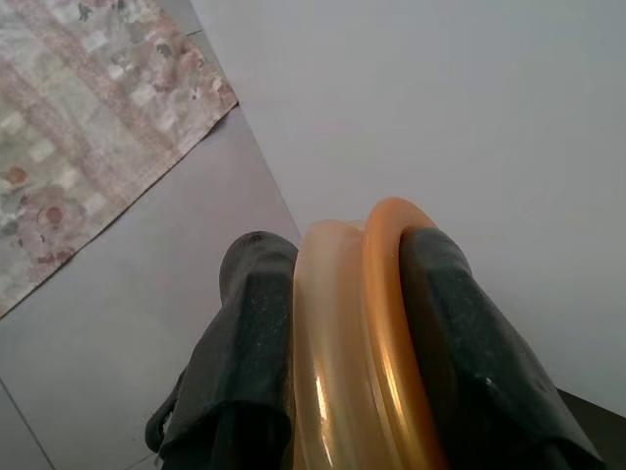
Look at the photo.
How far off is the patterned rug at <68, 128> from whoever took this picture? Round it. 23 in
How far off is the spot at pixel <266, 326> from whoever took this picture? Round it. 3 in
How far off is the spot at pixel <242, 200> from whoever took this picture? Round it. 26 in
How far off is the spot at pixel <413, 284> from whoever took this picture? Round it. 3 in
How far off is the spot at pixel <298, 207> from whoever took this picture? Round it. 25 in
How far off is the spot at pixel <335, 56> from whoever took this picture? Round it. 12 in
